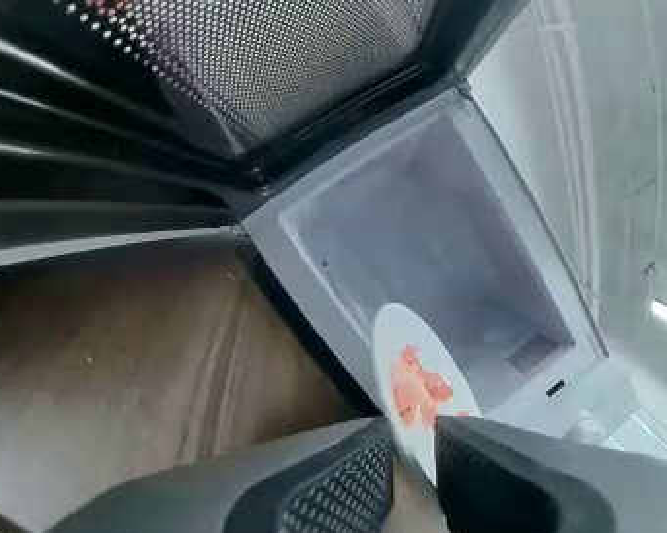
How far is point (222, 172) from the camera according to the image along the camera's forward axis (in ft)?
0.574

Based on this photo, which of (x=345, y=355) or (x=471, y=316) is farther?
(x=471, y=316)

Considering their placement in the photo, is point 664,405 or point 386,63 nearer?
point 386,63

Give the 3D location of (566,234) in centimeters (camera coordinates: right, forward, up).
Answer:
(257.2, 258.6, 37.1)

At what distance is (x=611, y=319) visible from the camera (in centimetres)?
266.6

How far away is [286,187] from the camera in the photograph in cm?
23.5

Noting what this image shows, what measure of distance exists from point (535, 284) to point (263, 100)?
280 mm

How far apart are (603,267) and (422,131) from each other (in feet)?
12.170

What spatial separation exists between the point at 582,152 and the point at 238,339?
2.729 metres

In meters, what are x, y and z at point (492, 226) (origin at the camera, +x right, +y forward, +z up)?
(0.170, 0.283, 0.044)

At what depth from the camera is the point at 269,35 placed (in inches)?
3.89

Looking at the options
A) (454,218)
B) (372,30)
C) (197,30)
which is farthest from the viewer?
(454,218)

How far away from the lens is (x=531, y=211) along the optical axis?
0.724 ft

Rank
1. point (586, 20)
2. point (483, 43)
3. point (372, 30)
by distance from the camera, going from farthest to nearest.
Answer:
1. point (586, 20)
2. point (483, 43)
3. point (372, 30)

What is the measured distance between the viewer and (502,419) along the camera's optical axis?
0.247m

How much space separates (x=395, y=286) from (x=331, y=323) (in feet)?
0.895

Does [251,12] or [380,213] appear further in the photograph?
[380,213]

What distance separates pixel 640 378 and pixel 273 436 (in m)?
4.131

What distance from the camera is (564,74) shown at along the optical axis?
1.463 meters

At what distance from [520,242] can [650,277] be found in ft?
12.312

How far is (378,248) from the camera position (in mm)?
498

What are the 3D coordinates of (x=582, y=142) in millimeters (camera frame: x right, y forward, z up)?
(1917, 1676, 1027)

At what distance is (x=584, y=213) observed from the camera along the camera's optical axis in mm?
2048
